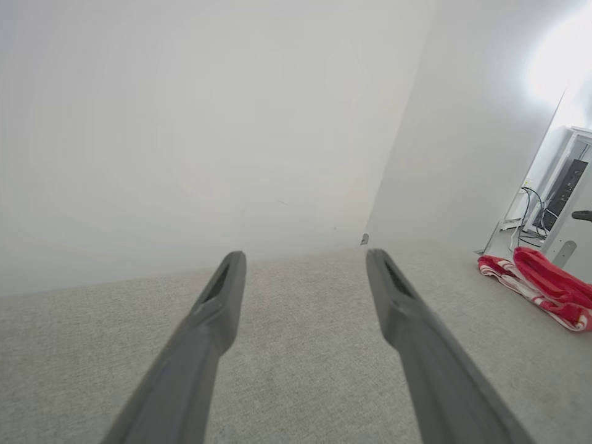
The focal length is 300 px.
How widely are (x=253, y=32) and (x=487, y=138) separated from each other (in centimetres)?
81.1

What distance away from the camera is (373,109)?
579 mm

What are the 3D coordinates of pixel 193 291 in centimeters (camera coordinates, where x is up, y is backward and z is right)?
(-6.7, -29.9, -9.9)

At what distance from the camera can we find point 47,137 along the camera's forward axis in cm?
32.7

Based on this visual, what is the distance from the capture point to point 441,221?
3.074ft

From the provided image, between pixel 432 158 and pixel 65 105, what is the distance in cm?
74.7

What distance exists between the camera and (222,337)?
0.266ft

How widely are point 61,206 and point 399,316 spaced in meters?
0.421

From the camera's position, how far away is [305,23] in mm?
423

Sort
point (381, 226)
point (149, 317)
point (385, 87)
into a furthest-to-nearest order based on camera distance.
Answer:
point (381, 226) > point (385, 87) > point (149, 317)

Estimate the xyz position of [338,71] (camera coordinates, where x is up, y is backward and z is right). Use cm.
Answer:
(25.3, -49.4, 7.0)

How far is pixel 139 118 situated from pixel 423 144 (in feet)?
2.021

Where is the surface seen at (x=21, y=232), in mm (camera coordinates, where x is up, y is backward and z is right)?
(-13, -351, -318)

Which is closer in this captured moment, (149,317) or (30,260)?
(149,317)

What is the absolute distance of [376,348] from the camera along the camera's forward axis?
0.840 feet

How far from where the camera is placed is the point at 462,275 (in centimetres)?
41.9

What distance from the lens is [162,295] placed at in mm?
283

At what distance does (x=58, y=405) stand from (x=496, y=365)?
1.083 feet

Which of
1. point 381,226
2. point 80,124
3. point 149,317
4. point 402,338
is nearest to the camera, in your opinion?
point 402,338

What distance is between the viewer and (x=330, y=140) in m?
0.551

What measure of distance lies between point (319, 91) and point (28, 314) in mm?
457

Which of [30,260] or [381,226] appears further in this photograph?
[381,226]

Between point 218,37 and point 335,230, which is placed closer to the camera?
point 218,37
